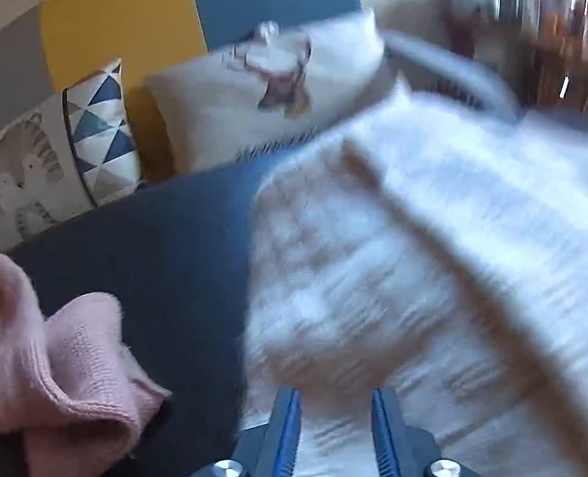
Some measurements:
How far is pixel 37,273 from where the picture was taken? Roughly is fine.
About 33 centimetres from the camera.

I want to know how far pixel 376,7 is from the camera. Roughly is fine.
About 104 centimetres from the camera.

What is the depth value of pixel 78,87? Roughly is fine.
68 centimetres.

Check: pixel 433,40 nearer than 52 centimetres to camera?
no

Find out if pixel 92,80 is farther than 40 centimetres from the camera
yes

